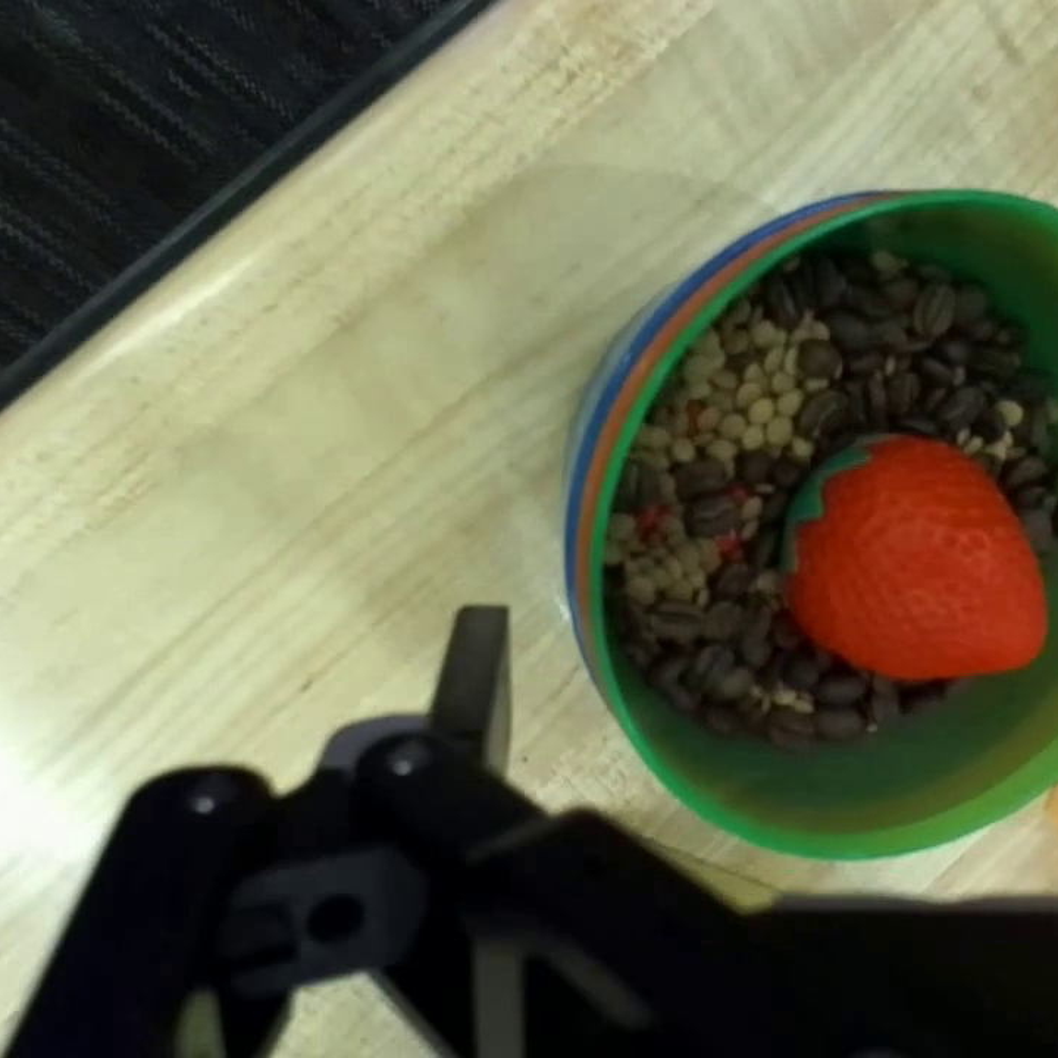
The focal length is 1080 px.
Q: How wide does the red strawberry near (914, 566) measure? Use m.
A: 0.045 m.
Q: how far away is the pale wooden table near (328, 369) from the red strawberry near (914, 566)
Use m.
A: 0.116 m.
